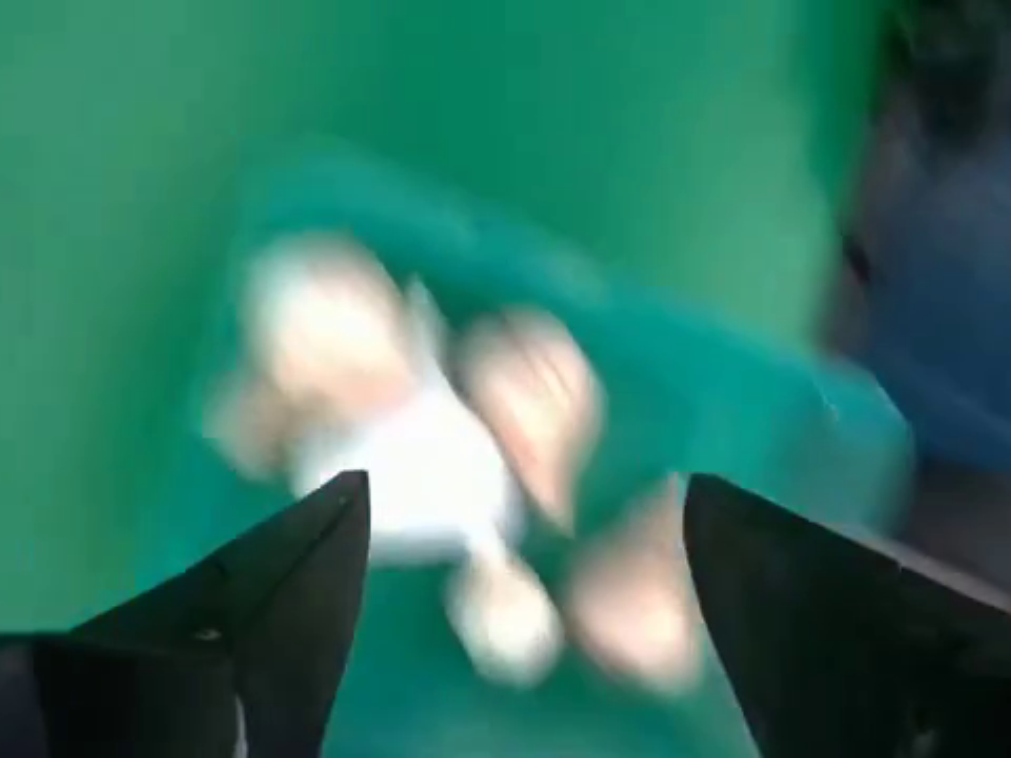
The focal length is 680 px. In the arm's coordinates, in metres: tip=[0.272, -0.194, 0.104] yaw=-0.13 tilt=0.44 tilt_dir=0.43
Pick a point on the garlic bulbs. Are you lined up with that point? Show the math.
Garlic bulbs: at (397, 432)
Going straight down, the gripper lands at: (378, 426)
Error right in the picture ≈ 0.004 m
Error up in the picture ≈ -0.002 m
Picture right, in the arm's axes = (cos(yaw), sin(yaw)) = (cos(-0.13), sin(-0.13)) = (0.992, -0.130)
Picture up, in the arm's axes = (-sin(yaw), cos(yaw)) = (0.130, 0.992)
Move = error right × picture right + error up × picture up = 0.004 × (0.992, -0.130) + (-0.002) × (0.130, 0.992) = (0.004, -0.003) m
New position = tip + move = (0.272, -0.194) + (0.004, -0.003) = (0.276, -0.197) m
Distance to move = √(0.004² + (-0.003)²) = 0.005 m
Lined up (within 0.02 m)? 0.005 < 0.02, so yes
